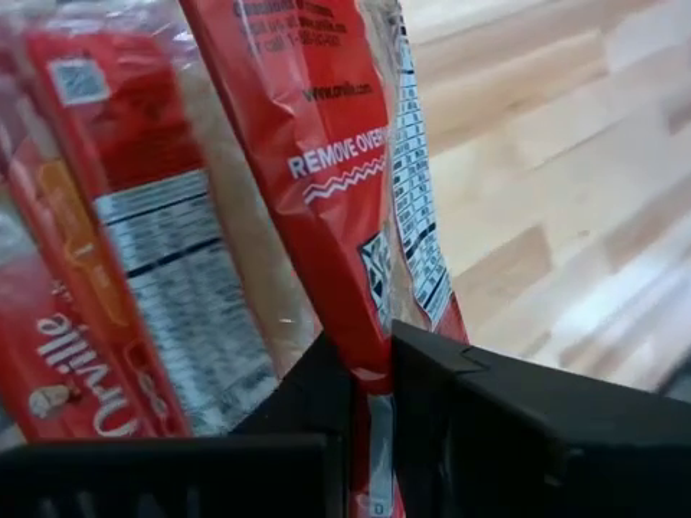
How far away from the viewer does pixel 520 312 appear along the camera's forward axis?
1.374ft

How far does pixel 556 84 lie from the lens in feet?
1.465

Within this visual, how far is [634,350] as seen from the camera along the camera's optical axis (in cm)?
52.7

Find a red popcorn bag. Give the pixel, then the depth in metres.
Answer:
(336,173), 0.081 metres

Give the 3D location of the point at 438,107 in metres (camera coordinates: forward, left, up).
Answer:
(0.363, -0.071, 0.117)

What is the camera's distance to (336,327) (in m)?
0.082

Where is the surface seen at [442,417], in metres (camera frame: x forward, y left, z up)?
(0.060, -0.012, -0.020)

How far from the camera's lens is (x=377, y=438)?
84mm

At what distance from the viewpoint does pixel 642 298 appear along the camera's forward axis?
53.8 cm

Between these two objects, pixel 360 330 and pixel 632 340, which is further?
pixel 632 340

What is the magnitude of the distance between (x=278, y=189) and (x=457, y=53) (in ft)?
1.147

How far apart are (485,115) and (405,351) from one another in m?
0.357

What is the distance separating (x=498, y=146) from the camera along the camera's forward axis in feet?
1.320

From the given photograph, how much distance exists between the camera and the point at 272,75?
7.2 cm

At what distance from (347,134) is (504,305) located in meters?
0.353

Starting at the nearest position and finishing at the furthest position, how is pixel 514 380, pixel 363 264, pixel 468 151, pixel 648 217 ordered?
1. pixel 514 380
2. pixel 363 264
3. pixel 468 151
4. pixel 648 217

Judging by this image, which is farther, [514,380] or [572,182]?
[572,182]

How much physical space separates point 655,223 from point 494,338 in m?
0.298
